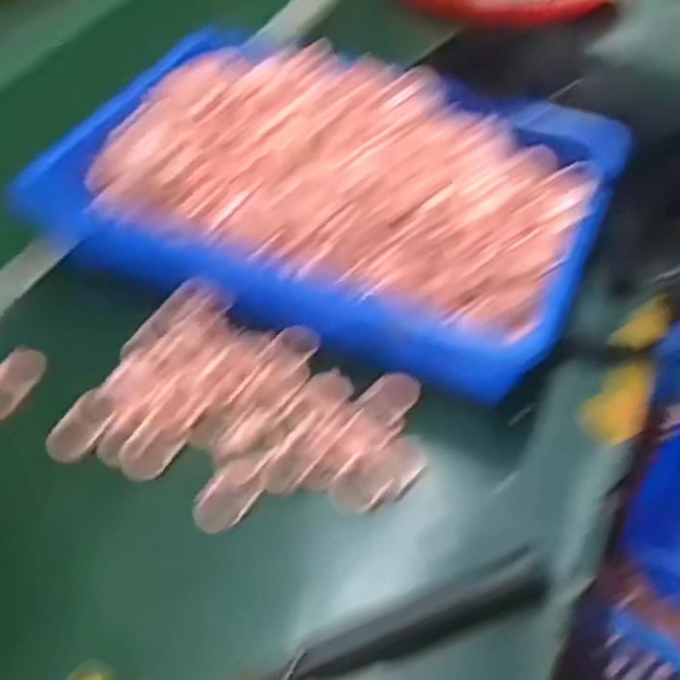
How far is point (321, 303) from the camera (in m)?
0.48
